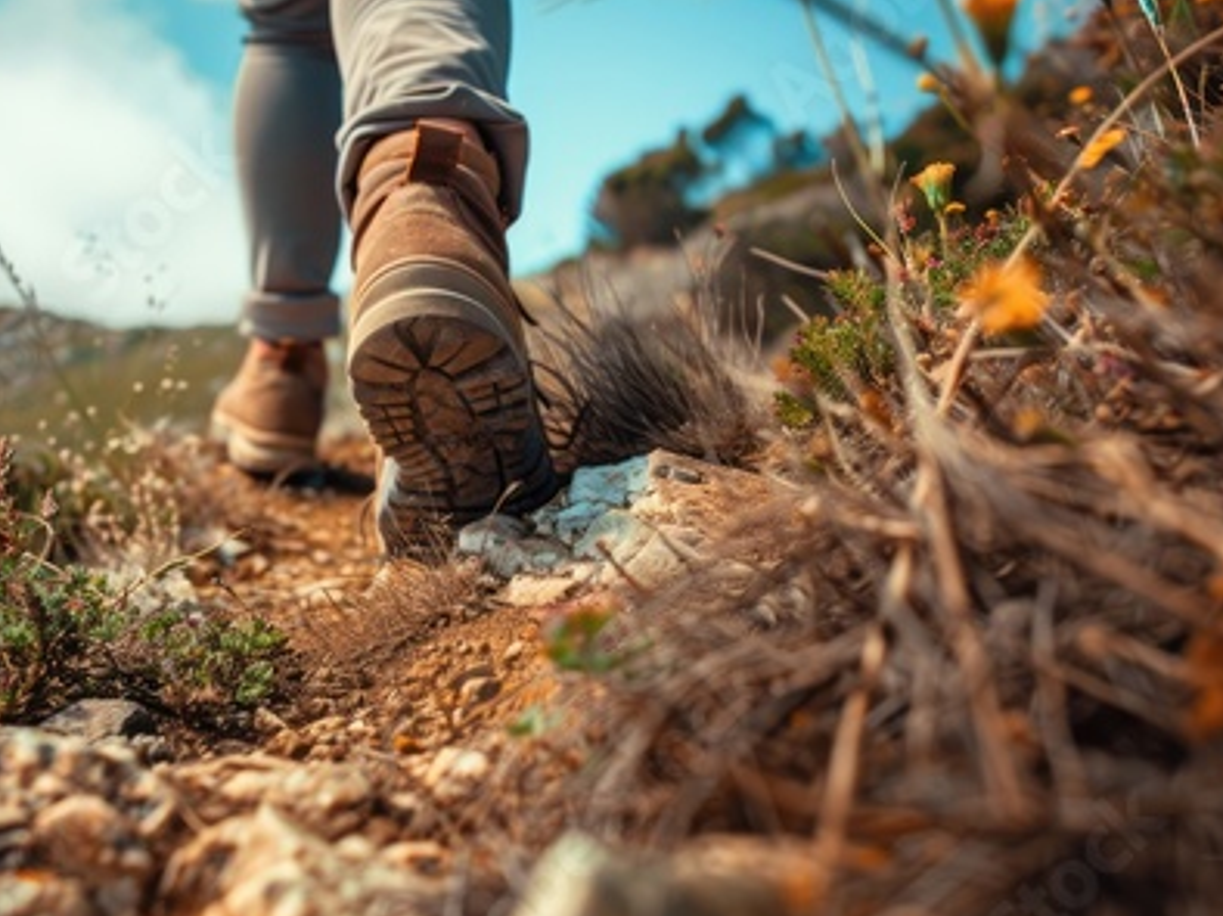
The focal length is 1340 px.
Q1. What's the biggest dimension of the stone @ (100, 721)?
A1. Around 53 mm, longest side.

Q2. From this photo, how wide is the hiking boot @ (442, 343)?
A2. Around 100 mm across.

